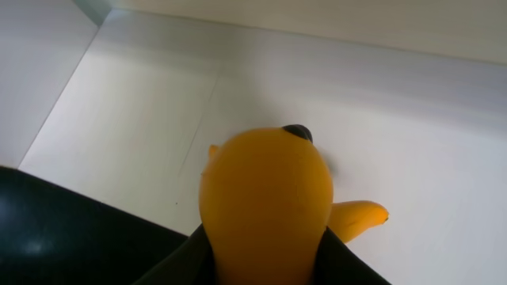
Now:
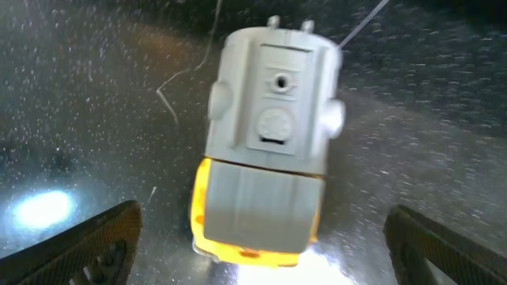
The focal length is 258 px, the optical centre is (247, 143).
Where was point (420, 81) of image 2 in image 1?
out of view
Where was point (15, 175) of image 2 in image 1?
out of view
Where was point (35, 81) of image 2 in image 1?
out of view
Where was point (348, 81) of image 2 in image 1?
out of view
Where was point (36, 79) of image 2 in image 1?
out of view
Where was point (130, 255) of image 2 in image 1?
on the gripper
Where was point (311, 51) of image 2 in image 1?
out of view
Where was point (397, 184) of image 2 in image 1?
out of view
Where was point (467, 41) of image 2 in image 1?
out of view
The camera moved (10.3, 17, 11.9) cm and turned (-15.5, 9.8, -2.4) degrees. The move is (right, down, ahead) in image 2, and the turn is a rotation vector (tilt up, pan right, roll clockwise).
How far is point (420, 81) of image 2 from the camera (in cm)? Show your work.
Same point in image 1: out of view, so can't triangulate
Depth ~ 16.3 cm
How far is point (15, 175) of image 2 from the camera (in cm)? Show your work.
Same point in image 1: out of view, so can't triangulate
Depth ~ 15.3 cm
